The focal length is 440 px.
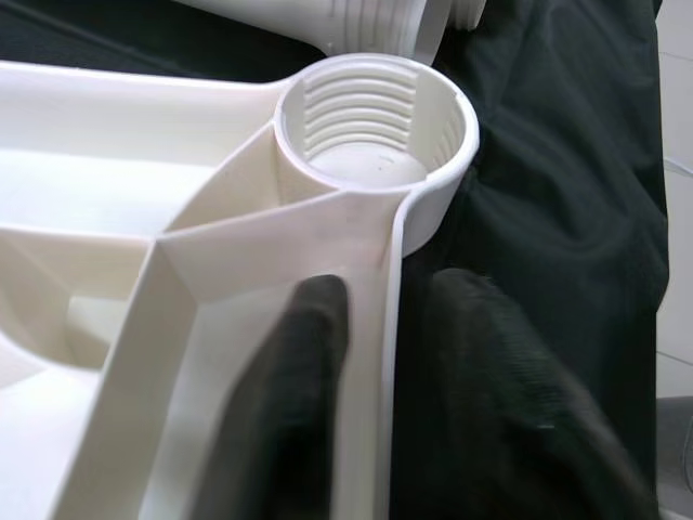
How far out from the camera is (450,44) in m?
0.184

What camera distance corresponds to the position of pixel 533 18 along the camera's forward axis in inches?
7.67

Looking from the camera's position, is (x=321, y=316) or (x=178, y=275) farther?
(x=178, y=275)

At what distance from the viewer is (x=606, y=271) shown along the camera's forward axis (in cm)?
13.3

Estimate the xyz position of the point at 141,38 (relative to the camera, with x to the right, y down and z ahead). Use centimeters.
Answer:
(-8.0, -8.4, 16.8)

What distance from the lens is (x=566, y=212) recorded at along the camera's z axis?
0.142 meters

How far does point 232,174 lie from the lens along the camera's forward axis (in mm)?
126

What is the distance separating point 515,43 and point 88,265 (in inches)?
7.13

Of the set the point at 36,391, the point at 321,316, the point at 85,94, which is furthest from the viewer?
the point at 85,94

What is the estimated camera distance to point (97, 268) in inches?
4.63

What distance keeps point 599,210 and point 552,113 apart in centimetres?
4.6

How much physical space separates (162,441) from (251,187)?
7.3 centimetres

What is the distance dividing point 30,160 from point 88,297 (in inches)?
2.47

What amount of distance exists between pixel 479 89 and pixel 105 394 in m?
0.160

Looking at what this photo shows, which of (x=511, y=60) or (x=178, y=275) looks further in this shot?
(x=511, y=60)

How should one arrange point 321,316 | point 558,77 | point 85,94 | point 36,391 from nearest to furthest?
point 321,316, point 36,391, point 85,94, point 558,77

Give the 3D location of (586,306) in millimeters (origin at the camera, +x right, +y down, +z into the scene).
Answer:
(67, 13, 128)

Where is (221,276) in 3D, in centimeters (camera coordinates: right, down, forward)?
(-3.6, 0.4, 12.1)

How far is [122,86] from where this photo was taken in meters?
0.131

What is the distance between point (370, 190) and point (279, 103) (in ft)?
0.118

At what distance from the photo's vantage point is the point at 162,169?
5.93 inches

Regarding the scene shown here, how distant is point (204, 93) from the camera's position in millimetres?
133

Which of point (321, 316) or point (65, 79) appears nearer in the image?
point (321, 316)
